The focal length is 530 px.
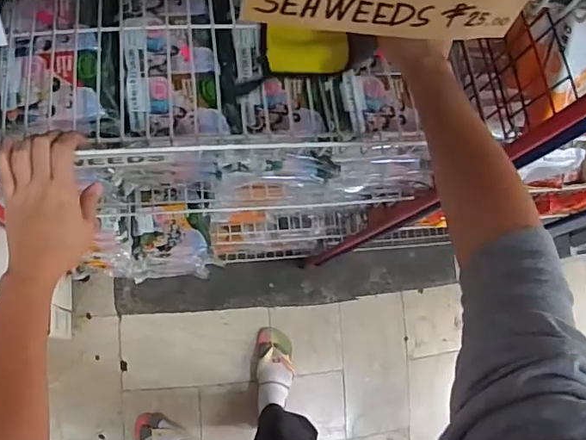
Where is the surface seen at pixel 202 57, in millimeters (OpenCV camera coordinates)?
(-104, -196, 615)

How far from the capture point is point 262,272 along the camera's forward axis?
1.443 metres

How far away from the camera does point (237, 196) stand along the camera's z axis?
84.6 centimetres

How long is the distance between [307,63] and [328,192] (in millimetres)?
249

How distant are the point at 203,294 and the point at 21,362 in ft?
3.420

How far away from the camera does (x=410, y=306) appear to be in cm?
153.3

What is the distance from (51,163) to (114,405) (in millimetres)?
1027

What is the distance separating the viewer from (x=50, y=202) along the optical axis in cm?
43.5

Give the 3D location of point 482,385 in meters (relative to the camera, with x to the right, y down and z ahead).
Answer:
(0.122, 0.100, 0.303)

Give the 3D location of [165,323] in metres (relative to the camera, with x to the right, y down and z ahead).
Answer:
(-0.329, 0.277, 1.359)

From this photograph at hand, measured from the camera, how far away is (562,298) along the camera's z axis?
1.133ft

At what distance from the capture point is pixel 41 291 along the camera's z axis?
0.416 m

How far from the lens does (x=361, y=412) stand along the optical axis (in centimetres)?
145.0

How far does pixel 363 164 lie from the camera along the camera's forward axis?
28.25 inches

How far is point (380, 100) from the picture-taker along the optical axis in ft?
2.183
